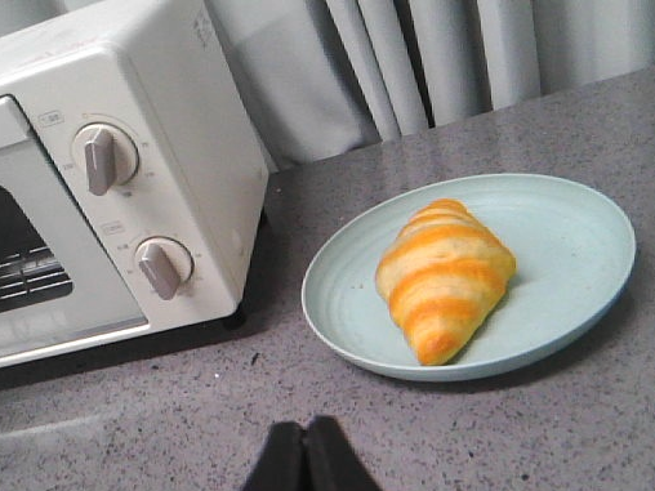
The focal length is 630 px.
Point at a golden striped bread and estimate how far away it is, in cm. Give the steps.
Location: (445, 271)
Edge pixels: (397, 324), (487, 229)
Apparent size = sqrt((487 - 397)**2 + (324 - 229)**2) = 131 px
Real size ~ 7.5 cm
Depth = focal length * real size / apparent size = 630 * 7.5 / 131 = 36.1 cm
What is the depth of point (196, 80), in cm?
42.8
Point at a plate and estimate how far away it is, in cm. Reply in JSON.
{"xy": [570, 237], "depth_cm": 40.1}
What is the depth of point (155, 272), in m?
0.381
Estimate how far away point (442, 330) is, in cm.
34.0
